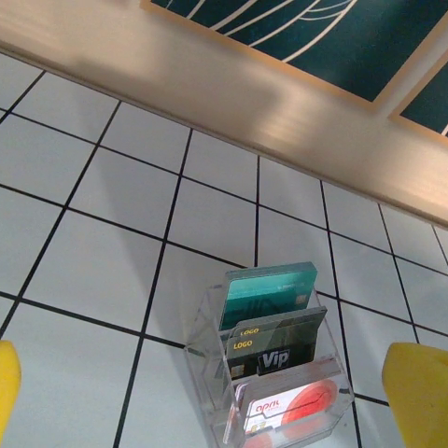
Input: If the gripper and the black card near (x=276, y=347) were listed in the camera's left-to-right order, would the black card near (x=276, y=347) come first?
Output: no
Input: When the gripper slides sideways to push the red-pink card near (x=295, y=411), which side of the gripper trails, right or left, from the camera's view?
Output: left
Input: To slide the red-pink card near (x=295, y=411) toward the centre of the photo, which side of it should you push on, right or left?
Output: right
